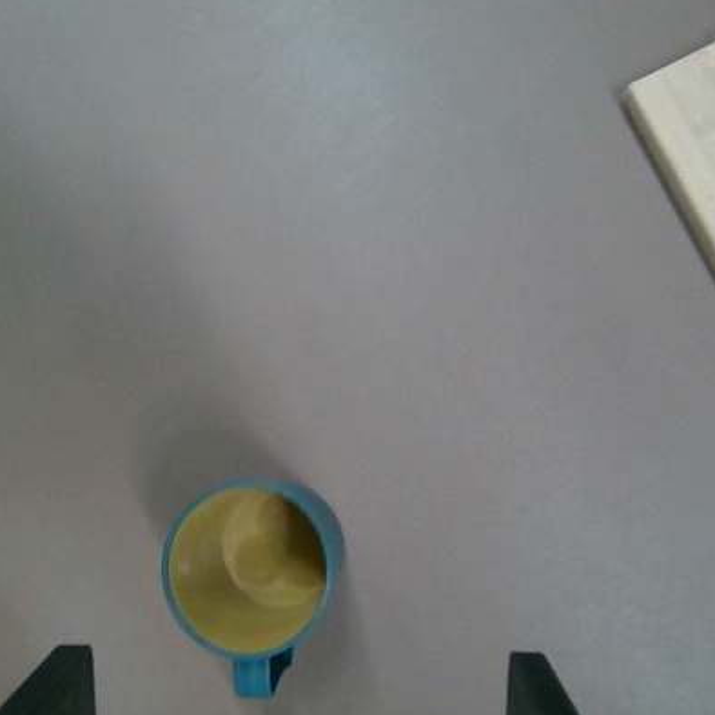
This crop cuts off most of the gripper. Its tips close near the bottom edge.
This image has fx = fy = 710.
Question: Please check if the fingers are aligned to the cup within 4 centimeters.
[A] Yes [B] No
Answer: [B]

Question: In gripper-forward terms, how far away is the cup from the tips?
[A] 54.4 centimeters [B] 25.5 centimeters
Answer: [B]

